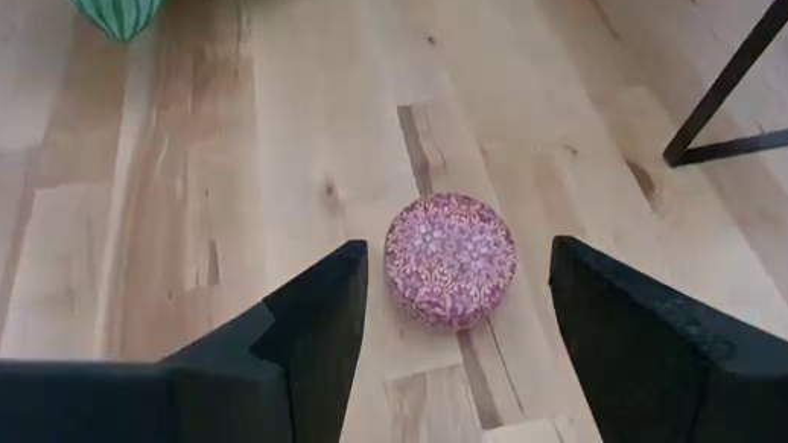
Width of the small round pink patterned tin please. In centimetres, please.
6.0
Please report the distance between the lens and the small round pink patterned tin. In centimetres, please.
22.7
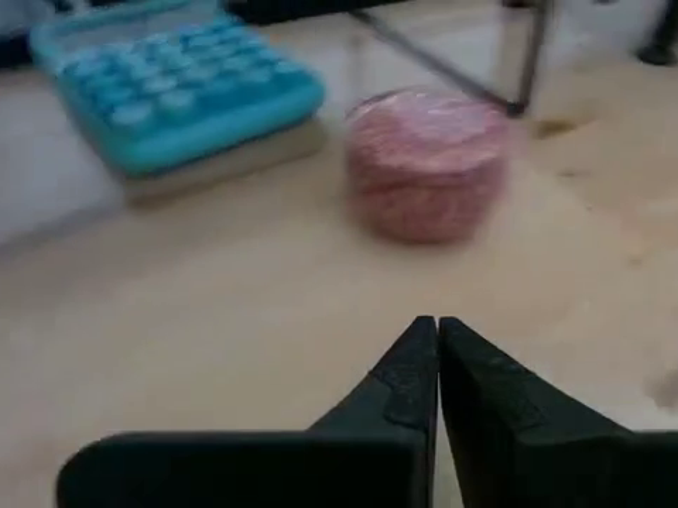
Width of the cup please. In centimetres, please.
6.2
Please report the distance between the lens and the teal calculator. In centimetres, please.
21.0
